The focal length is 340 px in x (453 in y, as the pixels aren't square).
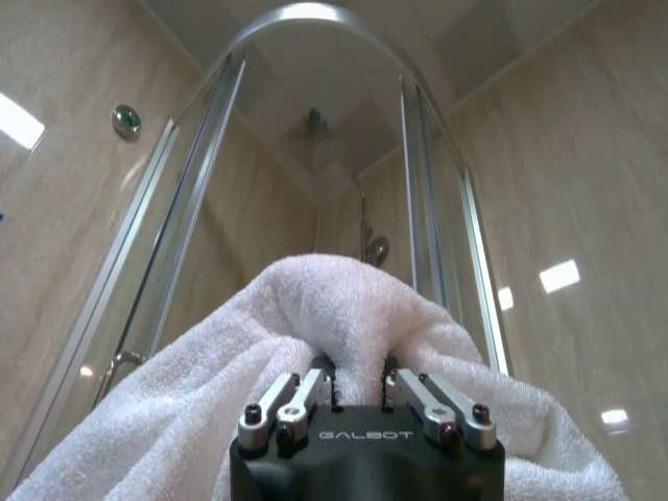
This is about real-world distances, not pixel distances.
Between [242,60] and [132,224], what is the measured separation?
1.756ft

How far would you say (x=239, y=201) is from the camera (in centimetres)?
149.0

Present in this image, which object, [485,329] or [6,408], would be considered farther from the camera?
[485,329]

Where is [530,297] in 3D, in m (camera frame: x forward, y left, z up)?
(1.006, -0.581, -0.100)

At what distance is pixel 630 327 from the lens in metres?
0.82

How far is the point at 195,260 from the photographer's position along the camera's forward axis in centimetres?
123.4

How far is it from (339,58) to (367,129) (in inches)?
11.29

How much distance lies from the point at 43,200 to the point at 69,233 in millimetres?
90

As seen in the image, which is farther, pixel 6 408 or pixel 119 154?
pixel 119 154

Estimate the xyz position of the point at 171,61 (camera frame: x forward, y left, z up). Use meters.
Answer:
(1.460, 0.718, 0.627)

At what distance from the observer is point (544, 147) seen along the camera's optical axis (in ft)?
3.84

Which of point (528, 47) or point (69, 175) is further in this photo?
point (528, 47)

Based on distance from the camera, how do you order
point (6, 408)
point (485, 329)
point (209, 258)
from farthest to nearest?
1. point (209, 258)
2. point (485, 329)
3. point (6, 408)

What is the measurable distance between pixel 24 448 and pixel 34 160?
1.946 ft

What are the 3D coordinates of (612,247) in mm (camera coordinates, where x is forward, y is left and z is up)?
(921, -757, 11)

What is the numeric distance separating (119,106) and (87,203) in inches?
13.01

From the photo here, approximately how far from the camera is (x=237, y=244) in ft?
4.65

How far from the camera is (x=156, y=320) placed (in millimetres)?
618

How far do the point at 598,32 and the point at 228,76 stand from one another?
129.5cm

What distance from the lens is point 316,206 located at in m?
1.90

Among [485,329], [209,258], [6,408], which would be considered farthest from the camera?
[209,258]

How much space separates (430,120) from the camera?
116.6 cm

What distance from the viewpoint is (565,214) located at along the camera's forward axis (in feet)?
3.40
